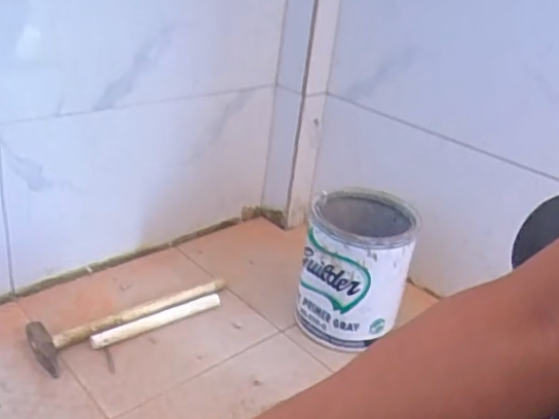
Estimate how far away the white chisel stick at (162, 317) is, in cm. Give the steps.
Edges: (90, 344), (220, 298)
Real size ≈ 21.3 cm
Apparent size = √((220 - 90)² + (344 - 298)²) = 138 px
Focal length ≈ 580 px
Depth = focal length · real size / apparent size = 580 · 21.3 / 138 = 89.5 cm
